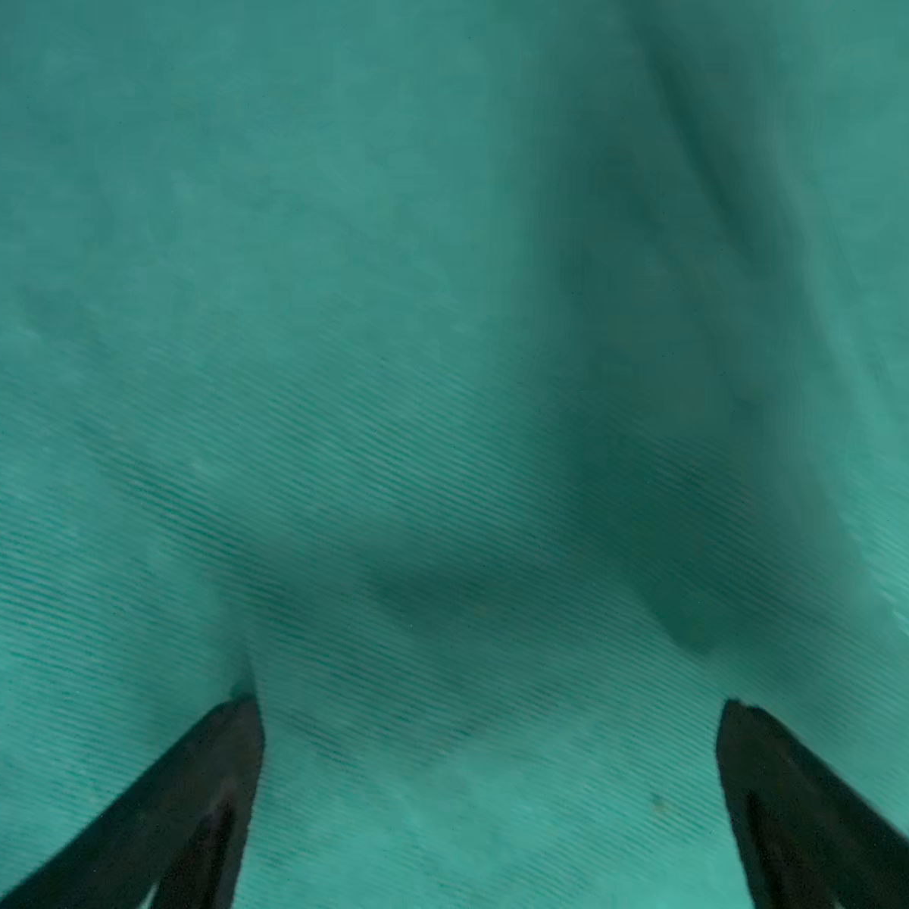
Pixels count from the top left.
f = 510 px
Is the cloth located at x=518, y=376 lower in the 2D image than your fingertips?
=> no
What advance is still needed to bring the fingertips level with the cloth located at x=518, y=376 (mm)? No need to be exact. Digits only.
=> 34
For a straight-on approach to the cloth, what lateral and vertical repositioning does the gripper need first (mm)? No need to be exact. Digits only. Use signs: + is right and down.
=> (+4, -53)
